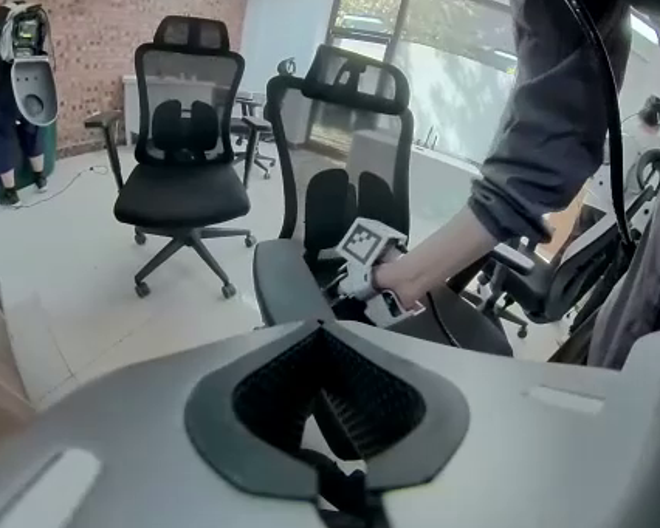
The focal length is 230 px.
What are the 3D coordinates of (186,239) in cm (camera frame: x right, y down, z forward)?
(-67.8, -9.4, 100.3)

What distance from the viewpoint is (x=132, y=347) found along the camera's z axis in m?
0.73

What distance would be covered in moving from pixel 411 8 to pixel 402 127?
3088 mm

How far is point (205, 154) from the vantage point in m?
0.98

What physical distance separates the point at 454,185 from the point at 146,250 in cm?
258.8

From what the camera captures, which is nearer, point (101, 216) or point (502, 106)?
point (101, 216)

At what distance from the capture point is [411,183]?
7.523 feet

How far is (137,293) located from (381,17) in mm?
3896

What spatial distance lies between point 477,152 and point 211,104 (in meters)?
3.05

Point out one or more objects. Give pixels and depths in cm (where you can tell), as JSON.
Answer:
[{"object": "standing person", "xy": [2, 130]}, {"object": "armrest", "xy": [282, 284], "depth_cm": 31.7}]

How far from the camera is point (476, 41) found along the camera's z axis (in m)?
1.78

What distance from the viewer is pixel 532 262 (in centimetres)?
50.1

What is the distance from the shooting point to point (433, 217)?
7.537ft

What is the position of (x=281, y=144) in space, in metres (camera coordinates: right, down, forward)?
(-0.130, -0.313, 0.555)

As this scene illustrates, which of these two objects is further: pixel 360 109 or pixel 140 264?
pixel 140 264

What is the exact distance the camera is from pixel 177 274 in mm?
1025

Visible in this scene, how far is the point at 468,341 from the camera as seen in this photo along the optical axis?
52.1cm

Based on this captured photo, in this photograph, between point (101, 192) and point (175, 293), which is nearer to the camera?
point (175, 293)
